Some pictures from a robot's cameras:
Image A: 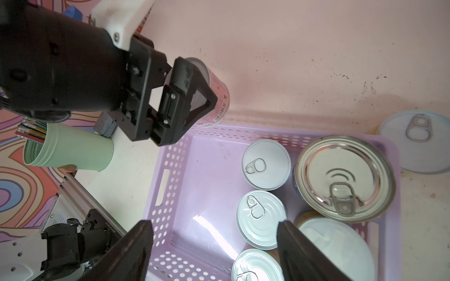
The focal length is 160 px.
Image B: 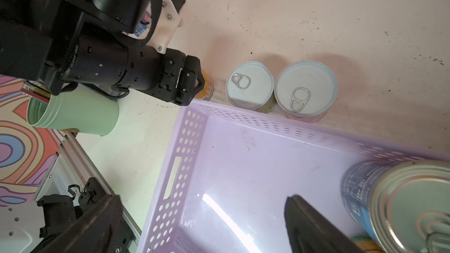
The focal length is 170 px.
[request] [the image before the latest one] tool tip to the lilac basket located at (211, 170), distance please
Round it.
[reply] 0.25 m
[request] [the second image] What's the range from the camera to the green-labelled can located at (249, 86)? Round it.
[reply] 0.28 m
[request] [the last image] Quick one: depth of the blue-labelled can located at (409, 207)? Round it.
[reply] 0.14 m
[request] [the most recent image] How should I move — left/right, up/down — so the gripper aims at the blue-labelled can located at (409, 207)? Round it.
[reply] 0.16 m right; 0.04 m down
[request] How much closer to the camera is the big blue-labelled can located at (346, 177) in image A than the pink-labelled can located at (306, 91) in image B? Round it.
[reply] 0.07 m
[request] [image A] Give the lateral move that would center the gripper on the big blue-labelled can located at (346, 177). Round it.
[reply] 0.14 m right
